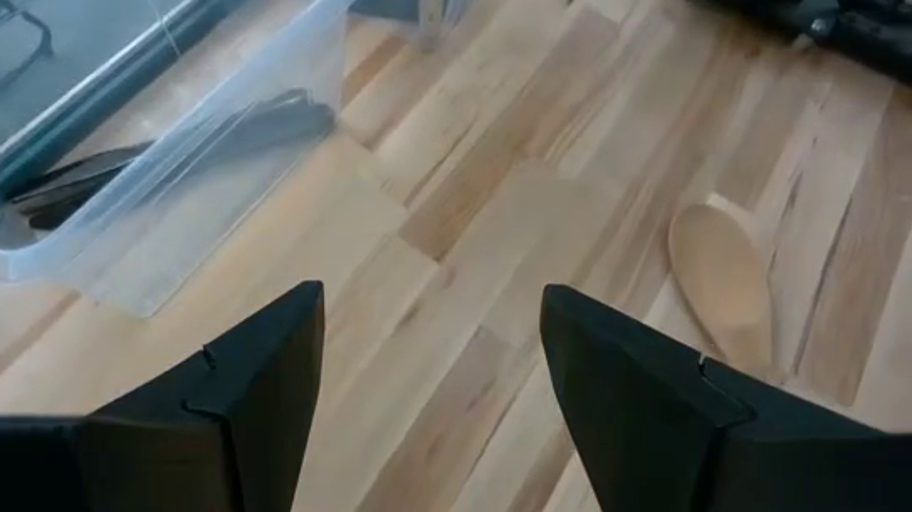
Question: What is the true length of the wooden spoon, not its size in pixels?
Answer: It's 11.6 cm long.

